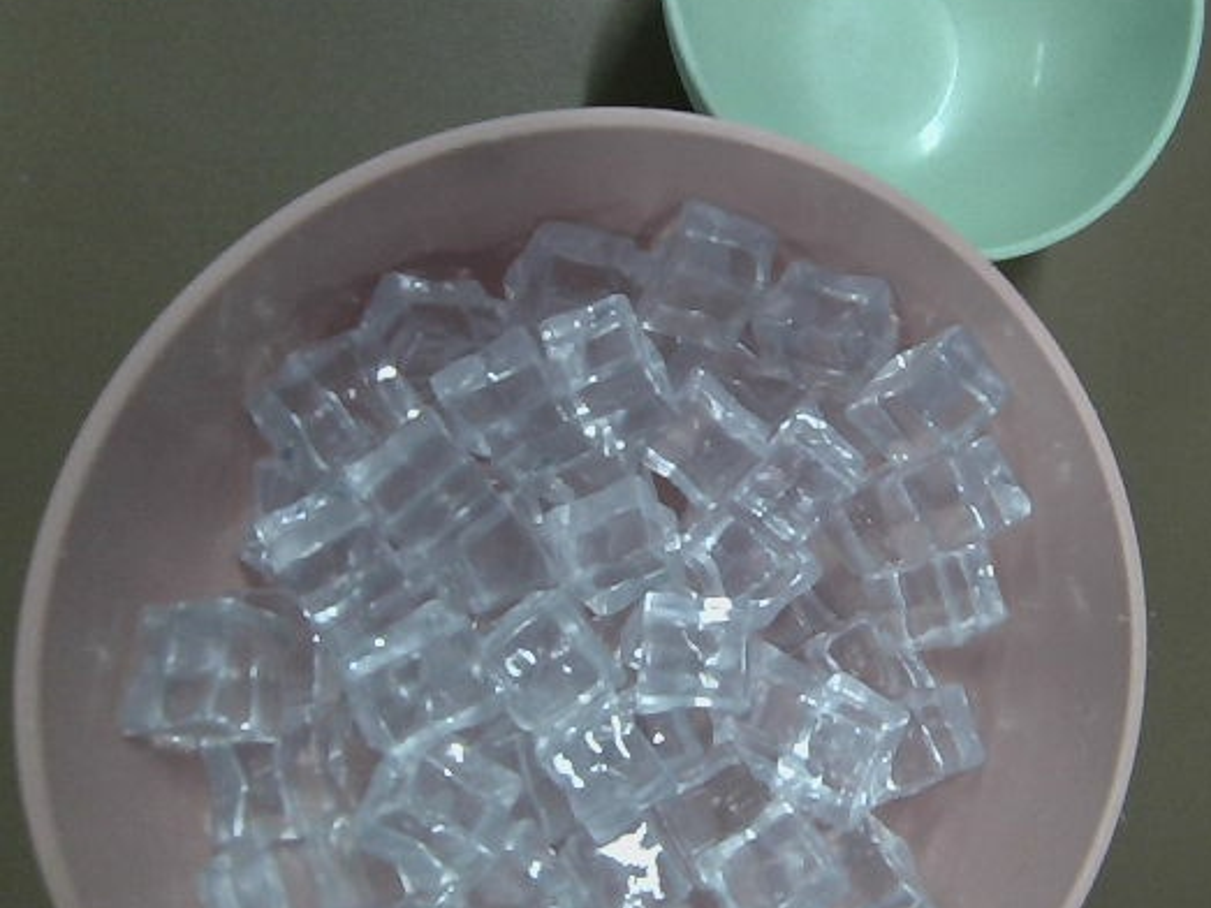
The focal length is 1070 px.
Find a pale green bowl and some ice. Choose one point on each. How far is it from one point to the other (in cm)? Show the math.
Pale green bowl: at (989, 47), depth ≈ 29.9 cm
Ice: at (825, 325), depth ≈ 23.1 cm
Difference across the image ≈ 9.9 cm
Depth difference = 29.9 - 23.1 = 6.8 cm
Straight-line distance = sqrt(difference across the image^2 + depth difference^2) = sqrt(9.9^2 + 6.8^2) = 12.0 cm
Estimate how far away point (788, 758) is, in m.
0.233
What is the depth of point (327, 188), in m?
0.174
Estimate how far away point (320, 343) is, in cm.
21.0
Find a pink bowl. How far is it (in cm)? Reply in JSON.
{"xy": [147, 515], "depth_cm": 19.1}
